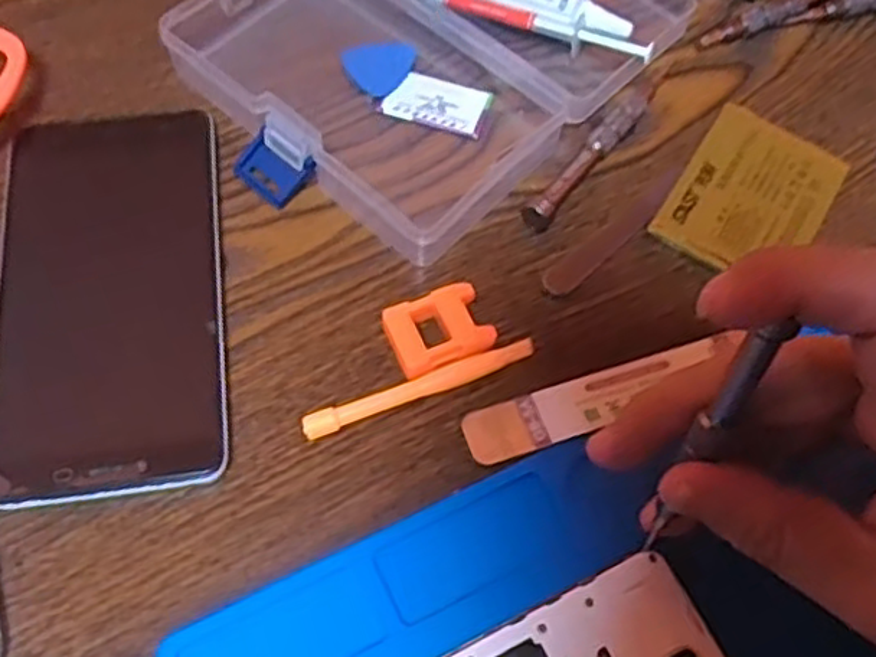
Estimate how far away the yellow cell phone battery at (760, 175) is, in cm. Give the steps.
Edges: (786, 129), (712, 267)
Real size ~ 6.0 cm
Apparent size = sqrt((786 - 712)**2 + (267 - 129)**2) = 157 px
Focal length ~ 860 px
Distance from the camera = focal length * real size / apparent size = 860 * 6.0 / 157 = 32.9 cm
